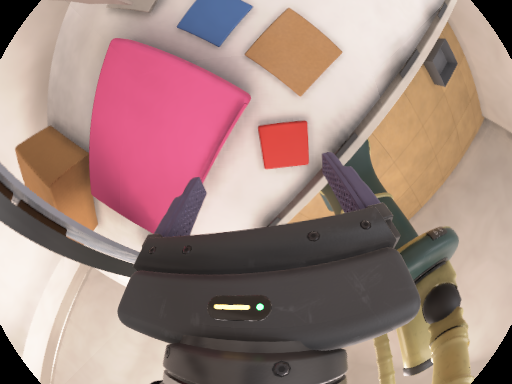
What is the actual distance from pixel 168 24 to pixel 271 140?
0.252 meters

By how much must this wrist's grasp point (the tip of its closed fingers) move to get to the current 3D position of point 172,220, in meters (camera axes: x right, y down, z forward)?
(-0.061, 0.035, -0.044)

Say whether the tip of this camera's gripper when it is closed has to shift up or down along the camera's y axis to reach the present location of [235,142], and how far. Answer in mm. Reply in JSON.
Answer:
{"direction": "up", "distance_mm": 62}

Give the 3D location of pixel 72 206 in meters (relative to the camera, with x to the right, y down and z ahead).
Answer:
(-0.446, 0.035, 0.251)

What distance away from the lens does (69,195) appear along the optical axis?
0.230 metres

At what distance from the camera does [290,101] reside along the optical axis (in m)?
0.223

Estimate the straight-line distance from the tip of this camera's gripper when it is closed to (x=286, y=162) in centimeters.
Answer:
13.3

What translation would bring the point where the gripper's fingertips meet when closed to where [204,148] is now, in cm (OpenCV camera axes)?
(-7.2, -4.2, 6.7)

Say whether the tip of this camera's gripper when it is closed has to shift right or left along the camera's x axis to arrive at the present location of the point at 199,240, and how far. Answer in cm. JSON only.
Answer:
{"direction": "left", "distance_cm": 2.8}

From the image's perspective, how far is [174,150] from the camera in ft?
0.721

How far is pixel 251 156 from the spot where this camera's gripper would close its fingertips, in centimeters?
13.3

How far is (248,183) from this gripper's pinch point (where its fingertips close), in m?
0.158

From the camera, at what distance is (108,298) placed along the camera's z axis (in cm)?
117.2

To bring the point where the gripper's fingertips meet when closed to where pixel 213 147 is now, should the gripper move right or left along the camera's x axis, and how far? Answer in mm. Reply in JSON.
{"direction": "left", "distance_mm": 60}

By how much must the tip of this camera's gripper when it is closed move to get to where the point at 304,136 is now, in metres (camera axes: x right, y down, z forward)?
(0.069, -0.068, 0.094)

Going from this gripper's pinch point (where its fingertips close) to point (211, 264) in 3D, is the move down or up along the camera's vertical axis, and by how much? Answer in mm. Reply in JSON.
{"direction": "down", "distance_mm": 42}

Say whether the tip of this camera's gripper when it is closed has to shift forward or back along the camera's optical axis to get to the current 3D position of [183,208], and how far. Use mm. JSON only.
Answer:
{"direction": "back", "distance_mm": 32}

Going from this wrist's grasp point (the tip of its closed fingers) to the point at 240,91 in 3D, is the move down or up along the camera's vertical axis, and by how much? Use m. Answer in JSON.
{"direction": "up", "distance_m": 0.103}

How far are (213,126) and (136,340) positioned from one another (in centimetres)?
222.9

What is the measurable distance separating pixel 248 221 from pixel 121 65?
14.41 inches
